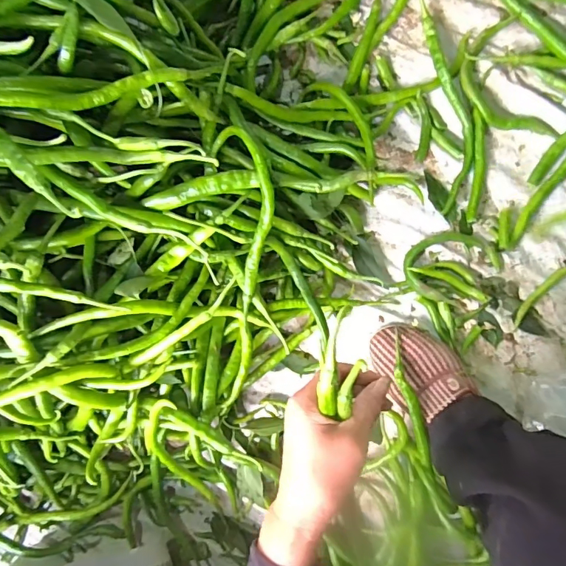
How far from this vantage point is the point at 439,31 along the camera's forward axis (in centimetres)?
57.6

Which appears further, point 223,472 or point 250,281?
point 223,472

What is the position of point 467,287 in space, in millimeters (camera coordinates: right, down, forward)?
(232, 5, 567)

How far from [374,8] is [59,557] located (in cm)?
85.9

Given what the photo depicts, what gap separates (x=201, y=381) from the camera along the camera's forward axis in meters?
0.55

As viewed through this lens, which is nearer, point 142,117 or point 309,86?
point 142,117

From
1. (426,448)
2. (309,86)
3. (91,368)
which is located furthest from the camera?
(309,86)

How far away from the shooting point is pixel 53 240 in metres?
0.45

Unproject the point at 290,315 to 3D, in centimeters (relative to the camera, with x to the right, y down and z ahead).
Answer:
(0.9, 4.0, 56.7)

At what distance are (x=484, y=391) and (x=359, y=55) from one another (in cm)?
45.8

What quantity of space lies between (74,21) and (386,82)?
1.200 ft

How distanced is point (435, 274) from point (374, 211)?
11.3cm

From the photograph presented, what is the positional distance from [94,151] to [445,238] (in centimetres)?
42.3

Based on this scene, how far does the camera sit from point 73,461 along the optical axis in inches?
23.49

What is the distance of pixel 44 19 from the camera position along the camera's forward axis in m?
0.42

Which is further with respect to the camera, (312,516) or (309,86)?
(309,86)

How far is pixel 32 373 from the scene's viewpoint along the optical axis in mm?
439

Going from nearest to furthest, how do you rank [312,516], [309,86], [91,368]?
[312,516] < [91,368] < [309,86]

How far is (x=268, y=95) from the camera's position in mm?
591

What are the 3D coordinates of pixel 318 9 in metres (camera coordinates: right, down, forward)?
(0.047, -0.363, 0.598)

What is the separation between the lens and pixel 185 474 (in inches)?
23.71

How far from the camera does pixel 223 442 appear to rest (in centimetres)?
51.1

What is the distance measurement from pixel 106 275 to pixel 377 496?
44.2 cm
